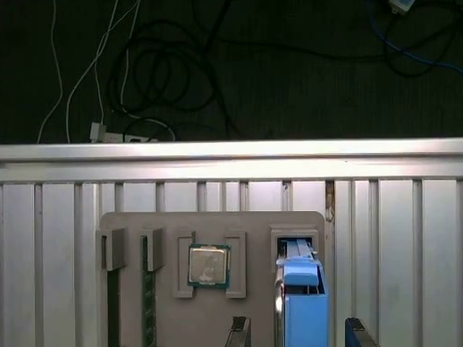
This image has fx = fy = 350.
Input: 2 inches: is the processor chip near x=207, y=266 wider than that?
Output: no
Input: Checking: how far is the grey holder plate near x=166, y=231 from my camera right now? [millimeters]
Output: 322 millimeters
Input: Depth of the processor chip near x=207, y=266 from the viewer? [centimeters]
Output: 31.0 centimeters
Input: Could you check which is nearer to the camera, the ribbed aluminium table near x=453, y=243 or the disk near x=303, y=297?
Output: the disk
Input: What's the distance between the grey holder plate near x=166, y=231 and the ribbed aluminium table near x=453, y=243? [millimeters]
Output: 264 millimeters
